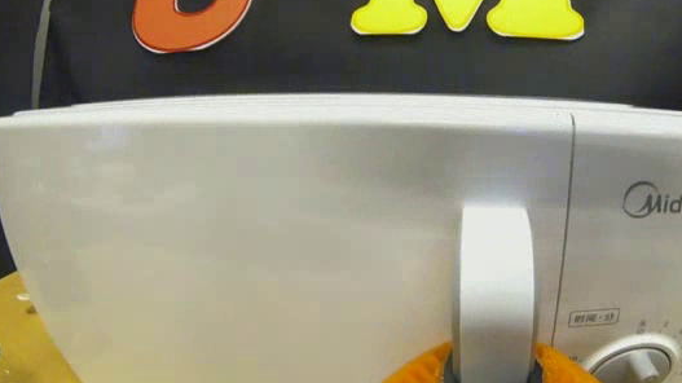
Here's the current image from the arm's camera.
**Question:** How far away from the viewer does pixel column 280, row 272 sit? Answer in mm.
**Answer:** Somewhere near 155 mm.

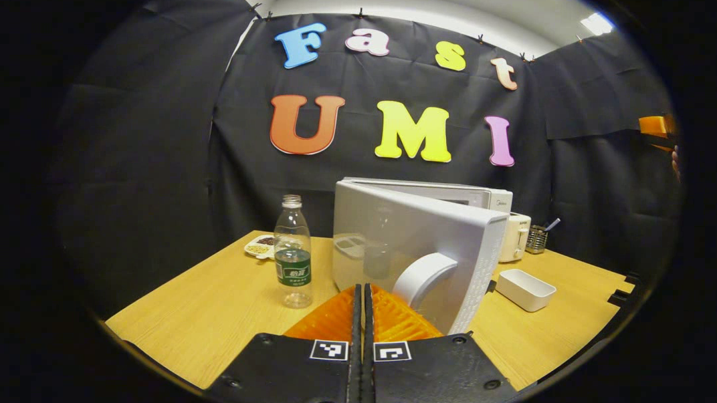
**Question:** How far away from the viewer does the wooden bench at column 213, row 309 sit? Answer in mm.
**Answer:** Somewhere near 255 mm.

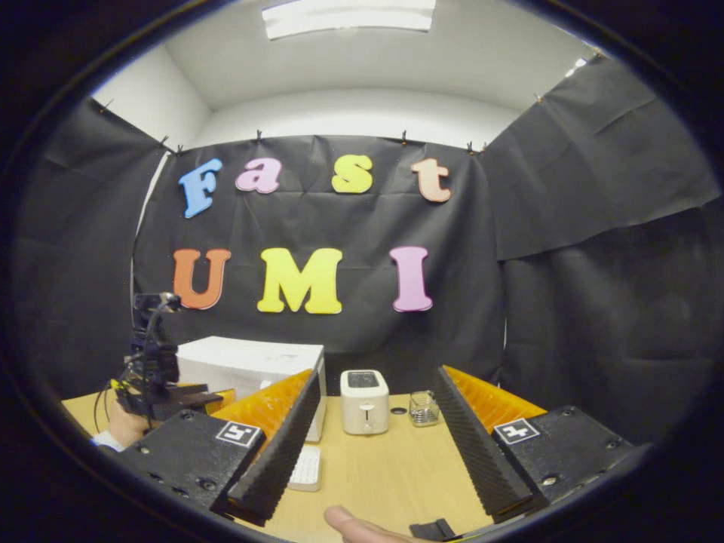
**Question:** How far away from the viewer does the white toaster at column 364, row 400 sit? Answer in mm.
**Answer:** Somewhere near 545 mm.

